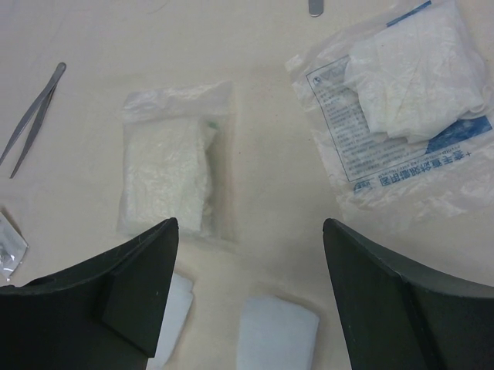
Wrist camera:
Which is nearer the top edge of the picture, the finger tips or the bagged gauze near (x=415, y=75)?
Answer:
The bagged gauze near (x=415, y=75)
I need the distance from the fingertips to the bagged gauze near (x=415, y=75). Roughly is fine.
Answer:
0.13 m
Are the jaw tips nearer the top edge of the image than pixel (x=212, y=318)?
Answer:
Yep
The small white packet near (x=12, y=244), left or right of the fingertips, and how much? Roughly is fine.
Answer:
Left: 0.25 m
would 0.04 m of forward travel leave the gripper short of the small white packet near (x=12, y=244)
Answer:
Yep
